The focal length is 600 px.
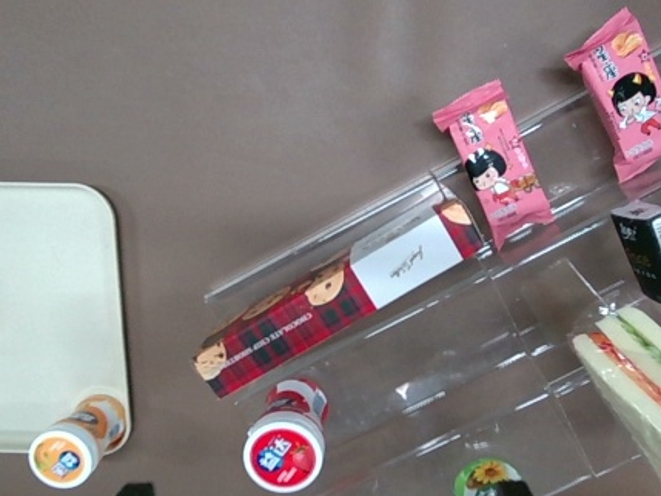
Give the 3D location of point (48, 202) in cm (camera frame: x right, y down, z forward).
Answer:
(-25.6, -4.0, 55.9)

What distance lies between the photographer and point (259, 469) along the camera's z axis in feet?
1.313

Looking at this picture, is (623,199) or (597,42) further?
(623,199)

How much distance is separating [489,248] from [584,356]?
146 mm

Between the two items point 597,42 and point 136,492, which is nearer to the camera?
point 136,492

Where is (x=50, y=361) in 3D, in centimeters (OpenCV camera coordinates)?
(-27.1, 11.1, 58.5)

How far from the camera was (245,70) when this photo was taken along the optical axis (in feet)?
1.737

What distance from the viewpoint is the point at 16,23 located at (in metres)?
0.540

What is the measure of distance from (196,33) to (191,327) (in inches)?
10.40

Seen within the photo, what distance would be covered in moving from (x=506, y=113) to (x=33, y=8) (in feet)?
1.348

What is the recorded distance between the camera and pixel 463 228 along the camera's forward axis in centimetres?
42.4

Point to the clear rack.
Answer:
(486, 361)

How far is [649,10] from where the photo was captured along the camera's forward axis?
1.619 feet

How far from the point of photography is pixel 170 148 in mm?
546

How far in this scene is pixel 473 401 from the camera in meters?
0.547

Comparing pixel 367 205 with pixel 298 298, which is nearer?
pixel 298 298

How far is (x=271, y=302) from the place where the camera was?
476mm

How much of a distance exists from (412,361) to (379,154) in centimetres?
19.1
